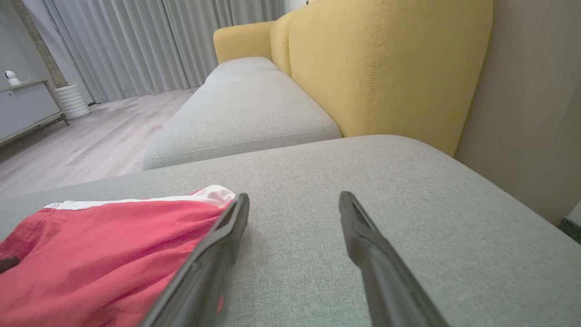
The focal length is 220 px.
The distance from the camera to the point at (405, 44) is 45.4 centimeters.
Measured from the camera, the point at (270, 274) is 20.2 centimeters away.
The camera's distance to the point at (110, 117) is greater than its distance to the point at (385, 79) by 189.3 centimeters.
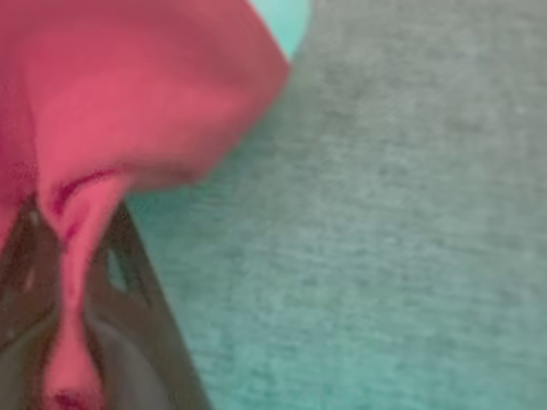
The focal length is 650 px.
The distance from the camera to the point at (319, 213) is 10.6 centimeters.
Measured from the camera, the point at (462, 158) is 11.4 centimeters away.
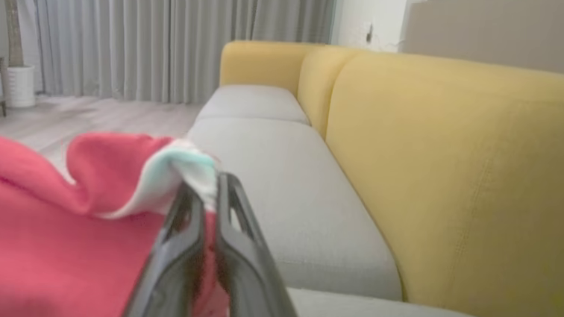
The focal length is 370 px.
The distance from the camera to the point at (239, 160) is 106.3 centimeters.
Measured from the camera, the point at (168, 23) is 355.6 centimeters away.
